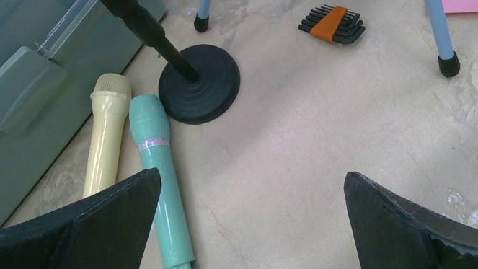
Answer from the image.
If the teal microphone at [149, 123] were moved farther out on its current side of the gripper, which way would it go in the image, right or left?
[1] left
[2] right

1

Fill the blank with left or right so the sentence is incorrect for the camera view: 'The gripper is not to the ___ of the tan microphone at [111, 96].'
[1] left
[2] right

2

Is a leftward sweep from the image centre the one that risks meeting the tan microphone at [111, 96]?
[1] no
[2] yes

2

